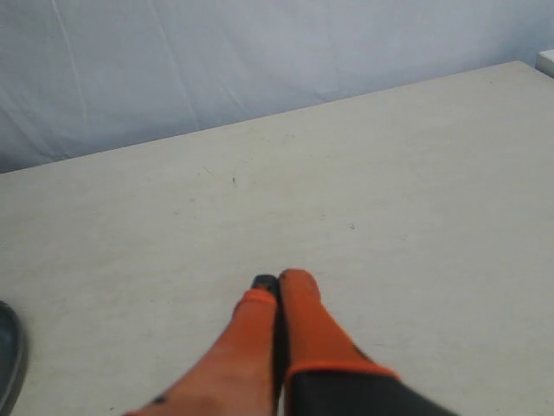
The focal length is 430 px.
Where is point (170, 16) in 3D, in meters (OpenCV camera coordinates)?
(-0.139, -0.231, 0.573)

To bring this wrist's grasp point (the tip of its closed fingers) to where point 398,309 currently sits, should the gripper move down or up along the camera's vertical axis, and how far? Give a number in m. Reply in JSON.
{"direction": "down", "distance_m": 0.057}

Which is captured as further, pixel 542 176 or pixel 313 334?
pixel 542 176

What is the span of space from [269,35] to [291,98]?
101mm

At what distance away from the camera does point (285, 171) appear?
51.1cm

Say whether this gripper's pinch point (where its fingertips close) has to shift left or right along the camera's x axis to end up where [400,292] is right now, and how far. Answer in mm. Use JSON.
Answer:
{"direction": "right", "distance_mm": 96}

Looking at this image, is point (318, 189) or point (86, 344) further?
point (318, 189)

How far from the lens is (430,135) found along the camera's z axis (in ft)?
1.70

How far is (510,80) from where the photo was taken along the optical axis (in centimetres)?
59.9

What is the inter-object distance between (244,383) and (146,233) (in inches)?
16.23

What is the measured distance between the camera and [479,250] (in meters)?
0.35

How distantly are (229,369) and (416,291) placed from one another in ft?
0.95

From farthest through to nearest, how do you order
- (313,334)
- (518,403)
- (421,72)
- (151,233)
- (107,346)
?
(421,72), (151,233), (107,346), (518,403), (313,334)

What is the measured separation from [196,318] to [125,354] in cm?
5.9

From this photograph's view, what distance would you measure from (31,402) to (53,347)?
0.05 m

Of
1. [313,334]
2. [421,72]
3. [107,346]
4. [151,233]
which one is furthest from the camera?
[421,72]

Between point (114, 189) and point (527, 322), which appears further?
point (114, 189)

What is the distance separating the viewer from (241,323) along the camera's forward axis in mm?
89

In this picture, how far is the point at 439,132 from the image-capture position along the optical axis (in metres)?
0.52

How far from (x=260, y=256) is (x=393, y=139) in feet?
0.78

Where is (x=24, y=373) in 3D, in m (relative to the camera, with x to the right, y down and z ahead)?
(-0.196, 0.145, 0.336)

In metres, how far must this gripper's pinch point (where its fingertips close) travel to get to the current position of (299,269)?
0.26

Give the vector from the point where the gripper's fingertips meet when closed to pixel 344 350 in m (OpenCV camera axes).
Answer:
(0.011, -0.004, -0.041)

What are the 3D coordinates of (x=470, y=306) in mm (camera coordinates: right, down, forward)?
(142, 85, 313)

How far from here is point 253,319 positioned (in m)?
0.09

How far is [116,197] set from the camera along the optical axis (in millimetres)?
530

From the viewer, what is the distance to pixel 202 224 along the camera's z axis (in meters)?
0.45
